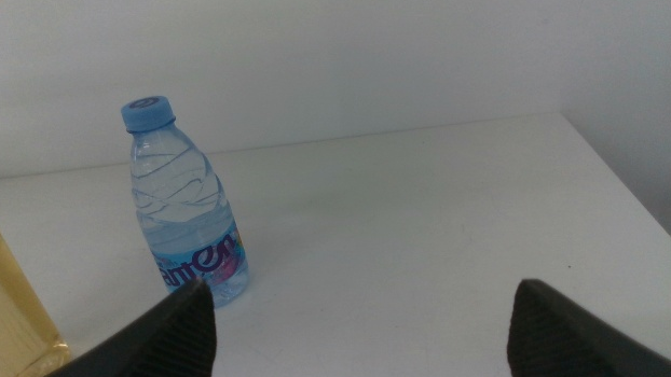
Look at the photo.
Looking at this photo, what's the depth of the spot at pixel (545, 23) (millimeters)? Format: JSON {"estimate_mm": 557}
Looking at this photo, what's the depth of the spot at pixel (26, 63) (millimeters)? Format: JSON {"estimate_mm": 604}
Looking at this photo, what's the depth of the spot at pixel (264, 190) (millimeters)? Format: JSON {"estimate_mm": 548}
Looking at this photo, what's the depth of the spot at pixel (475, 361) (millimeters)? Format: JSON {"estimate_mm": 302}
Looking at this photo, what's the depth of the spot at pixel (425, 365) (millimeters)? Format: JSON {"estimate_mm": 305}
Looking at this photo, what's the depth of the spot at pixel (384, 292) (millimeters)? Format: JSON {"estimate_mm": 370}
